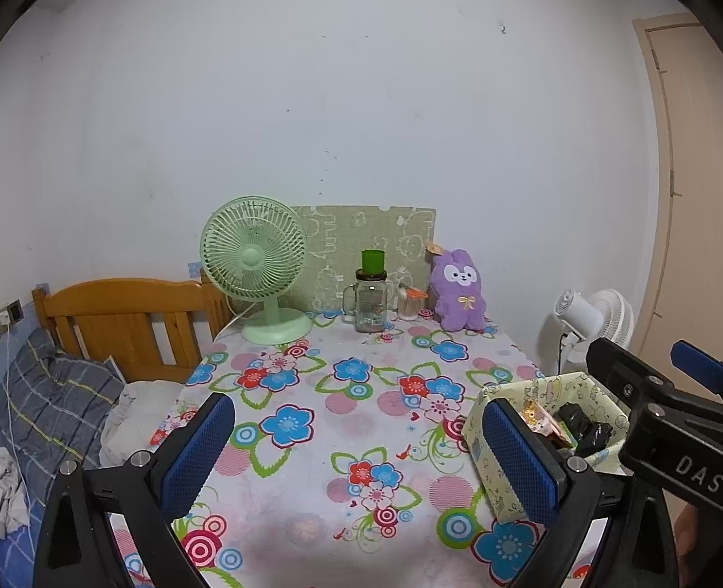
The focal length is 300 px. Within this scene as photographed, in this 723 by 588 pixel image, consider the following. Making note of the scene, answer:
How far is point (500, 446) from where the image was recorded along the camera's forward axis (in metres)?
0.088

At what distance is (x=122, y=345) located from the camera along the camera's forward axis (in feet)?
2.520

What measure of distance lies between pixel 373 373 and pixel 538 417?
318 mm

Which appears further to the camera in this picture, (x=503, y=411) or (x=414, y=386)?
(x=414, y=386)

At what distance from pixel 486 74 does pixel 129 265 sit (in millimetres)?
1203

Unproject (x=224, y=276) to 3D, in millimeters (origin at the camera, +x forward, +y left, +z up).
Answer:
(552, 272, 37)

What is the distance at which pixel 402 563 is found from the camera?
210 mm

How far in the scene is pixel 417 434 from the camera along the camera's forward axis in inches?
15.71

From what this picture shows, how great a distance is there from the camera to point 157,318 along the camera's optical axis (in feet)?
2.542

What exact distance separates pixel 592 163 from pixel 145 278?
4.951 ft

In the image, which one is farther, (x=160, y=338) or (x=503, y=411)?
(x=160, y=338)

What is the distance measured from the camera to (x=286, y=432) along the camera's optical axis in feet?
1.304

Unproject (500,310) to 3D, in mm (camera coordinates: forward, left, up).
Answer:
(881, -442, -48)

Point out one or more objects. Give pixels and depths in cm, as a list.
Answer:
- flowered tablecloth (335, 437): 39.3 cm
- wooden bed headboard (124, 325): 74.8 cm

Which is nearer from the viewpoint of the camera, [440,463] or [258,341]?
[440,463]

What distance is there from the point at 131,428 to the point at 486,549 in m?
0.658

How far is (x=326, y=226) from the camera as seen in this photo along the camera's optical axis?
0.760 metres

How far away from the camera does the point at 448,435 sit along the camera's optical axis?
392mm
